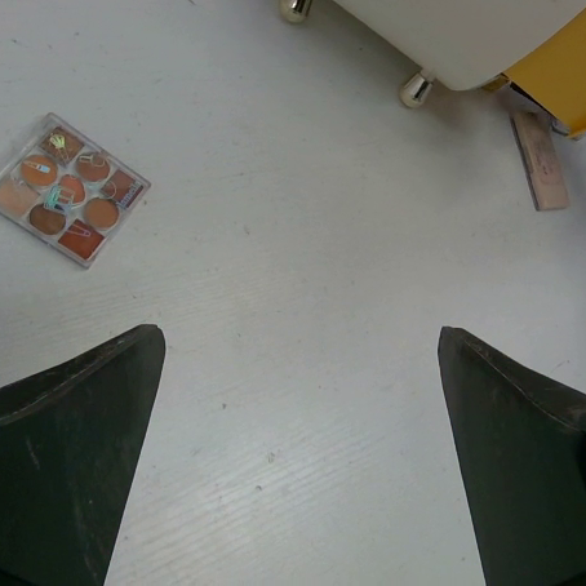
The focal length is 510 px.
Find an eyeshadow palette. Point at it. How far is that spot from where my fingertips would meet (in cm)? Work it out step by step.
Where the fingertips would meet: pixel (298, 338), depth ≈ 14.9 cm
Eyeshadow palette: pixel (63, 189), depth ≈ 29.6 cm
Forward = object depth - fingertip depth = 29.6 - 14.9 = 14.7 cm
Right of the fingertips ≈ -14.3 cm
Down from the fingertips ≈ -7.1 cm
Straight-line distance = √(forward² + right² + down²) = √(14.7² + (-14.3)² + (-7.1)²) = 21.7 cm
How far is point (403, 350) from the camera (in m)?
0.391
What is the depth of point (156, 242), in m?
0.318
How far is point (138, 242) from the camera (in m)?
0.313
